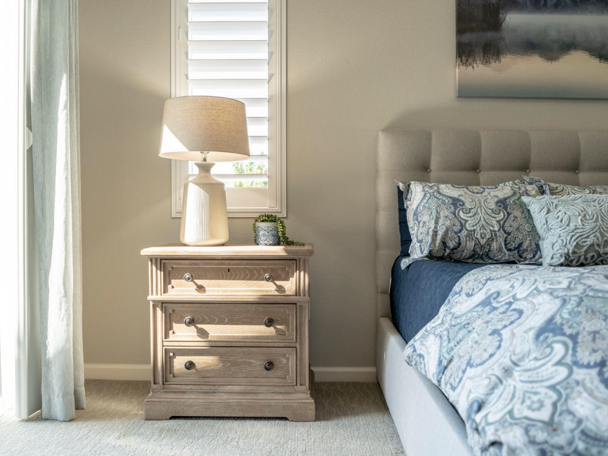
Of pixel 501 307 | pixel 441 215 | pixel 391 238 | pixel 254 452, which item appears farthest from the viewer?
pixel 391 238

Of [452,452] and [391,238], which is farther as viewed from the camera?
[391,238]

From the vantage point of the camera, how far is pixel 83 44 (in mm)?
2504

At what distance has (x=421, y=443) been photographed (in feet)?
4.44

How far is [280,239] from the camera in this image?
2.17m

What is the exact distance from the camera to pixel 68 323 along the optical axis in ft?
6.51

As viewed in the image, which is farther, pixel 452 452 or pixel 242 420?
pixel 242 420

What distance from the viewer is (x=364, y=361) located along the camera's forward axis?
99.8 inches

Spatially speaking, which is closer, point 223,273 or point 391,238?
point 223,273

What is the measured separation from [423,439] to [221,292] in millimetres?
1020

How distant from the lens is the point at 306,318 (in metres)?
2.02

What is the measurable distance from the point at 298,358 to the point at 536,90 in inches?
72.0

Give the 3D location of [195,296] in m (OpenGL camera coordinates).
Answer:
(-0.45, -0.29, -2.02)

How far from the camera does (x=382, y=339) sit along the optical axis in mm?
2280

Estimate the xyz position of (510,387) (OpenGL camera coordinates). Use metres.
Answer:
(0.35, -0.27, -0.83)

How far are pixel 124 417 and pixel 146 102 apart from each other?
1.53 m

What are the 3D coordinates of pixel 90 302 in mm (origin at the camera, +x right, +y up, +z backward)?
(-1140, -399, -2555)

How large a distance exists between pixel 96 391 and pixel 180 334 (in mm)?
669

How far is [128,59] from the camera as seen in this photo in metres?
2.50

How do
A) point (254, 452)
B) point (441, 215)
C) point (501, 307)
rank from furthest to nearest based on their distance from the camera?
point (441, 215) > point (254, 452) > point (501, 307)

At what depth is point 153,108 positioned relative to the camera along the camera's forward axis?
8.22ft

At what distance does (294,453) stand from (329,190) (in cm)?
129

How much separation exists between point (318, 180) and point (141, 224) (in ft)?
3.13
